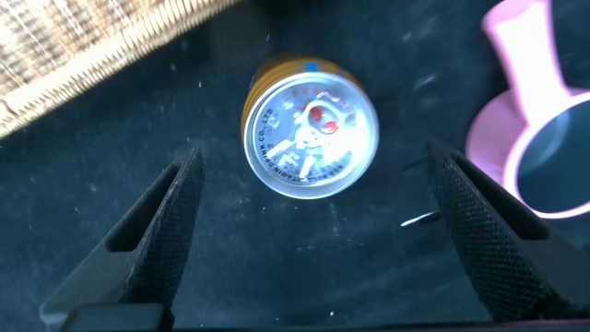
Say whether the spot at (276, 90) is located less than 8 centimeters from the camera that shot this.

No

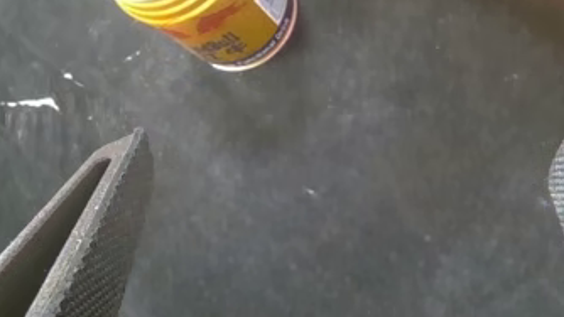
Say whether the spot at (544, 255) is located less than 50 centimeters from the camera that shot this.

Yes

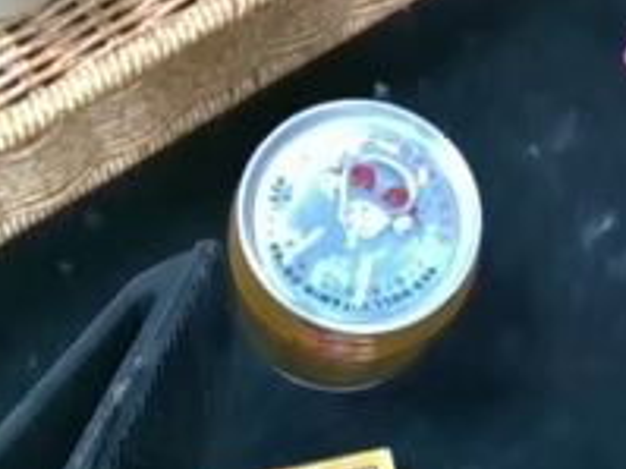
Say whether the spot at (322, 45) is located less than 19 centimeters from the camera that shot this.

No

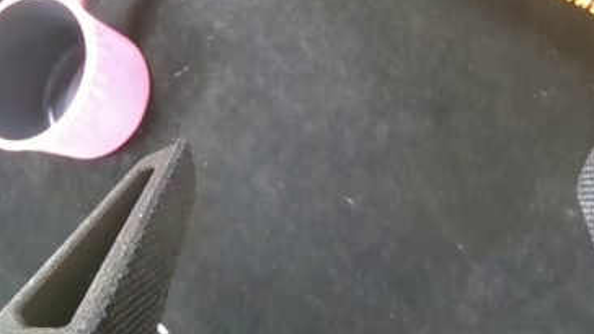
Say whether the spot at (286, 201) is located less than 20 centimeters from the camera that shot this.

No

